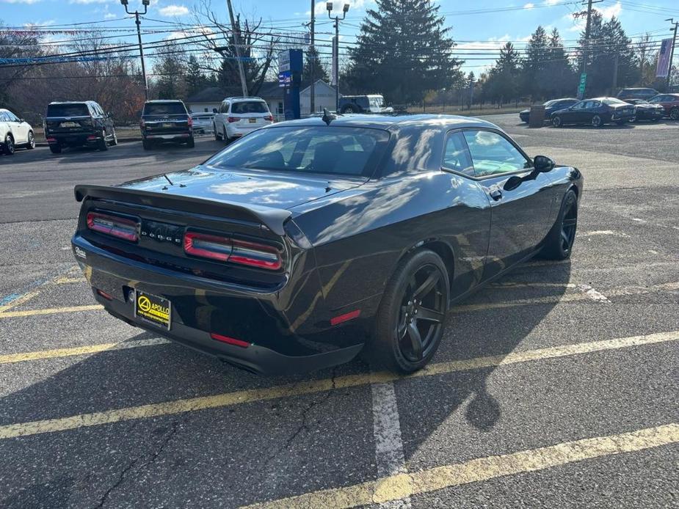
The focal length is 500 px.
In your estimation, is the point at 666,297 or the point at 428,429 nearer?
the point at 428,429

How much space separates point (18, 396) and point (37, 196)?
801cm

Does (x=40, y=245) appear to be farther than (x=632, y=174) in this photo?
No

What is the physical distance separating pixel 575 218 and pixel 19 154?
20098mm

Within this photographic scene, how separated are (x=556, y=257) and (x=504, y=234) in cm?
164

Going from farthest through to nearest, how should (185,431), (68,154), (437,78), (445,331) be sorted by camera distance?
(437,78) > (68,154) > (445,331) > (185,431)

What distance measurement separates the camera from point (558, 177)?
4.69 metres

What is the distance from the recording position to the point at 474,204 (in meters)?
3.32

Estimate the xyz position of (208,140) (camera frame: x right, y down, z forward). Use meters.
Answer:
(-6.43, -5.59, 24.34)

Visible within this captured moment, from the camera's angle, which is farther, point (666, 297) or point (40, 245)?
point (40, 245)

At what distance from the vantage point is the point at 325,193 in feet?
8.53

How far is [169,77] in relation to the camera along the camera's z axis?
5638 cm

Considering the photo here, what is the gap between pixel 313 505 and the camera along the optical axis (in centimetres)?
204

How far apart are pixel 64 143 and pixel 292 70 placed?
32.3ft

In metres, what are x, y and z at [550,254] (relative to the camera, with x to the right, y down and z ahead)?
(2.14, 0.00, 5.03)

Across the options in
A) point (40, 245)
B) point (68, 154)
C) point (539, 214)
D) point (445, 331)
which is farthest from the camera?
point (68, 154)

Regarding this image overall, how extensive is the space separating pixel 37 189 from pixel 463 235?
1010 centimetres

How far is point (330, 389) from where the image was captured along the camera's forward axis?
2873 mm

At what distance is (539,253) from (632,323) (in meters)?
1.44

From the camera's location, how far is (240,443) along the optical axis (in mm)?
2408

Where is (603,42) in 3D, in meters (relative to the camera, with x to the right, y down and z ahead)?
(33.80, -27.26, 63.81)

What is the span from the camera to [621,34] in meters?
76.2

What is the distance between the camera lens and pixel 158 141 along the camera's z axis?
18.6m
